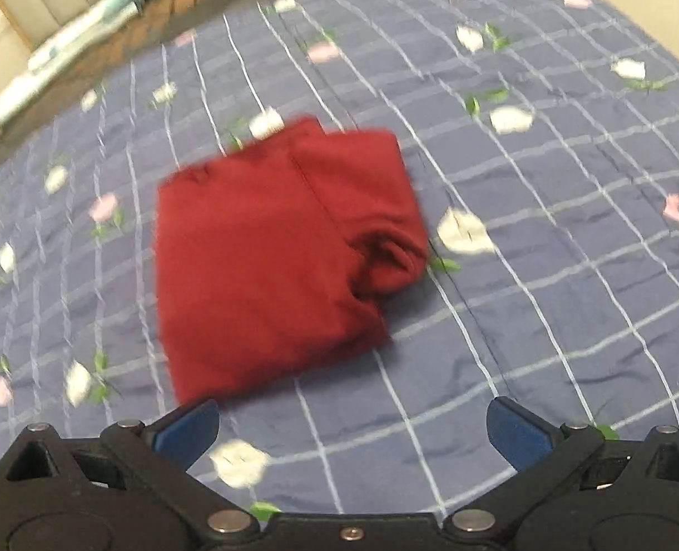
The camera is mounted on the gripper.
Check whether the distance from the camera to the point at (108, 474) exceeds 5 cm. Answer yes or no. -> yes
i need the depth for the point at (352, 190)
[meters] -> The depth is 0.349 m.
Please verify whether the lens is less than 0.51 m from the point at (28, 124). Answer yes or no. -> no
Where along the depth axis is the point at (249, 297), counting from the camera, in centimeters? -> 31.3 cm.
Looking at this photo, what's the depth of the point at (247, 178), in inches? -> The camera is 15.6 in from the point at (247, 178).
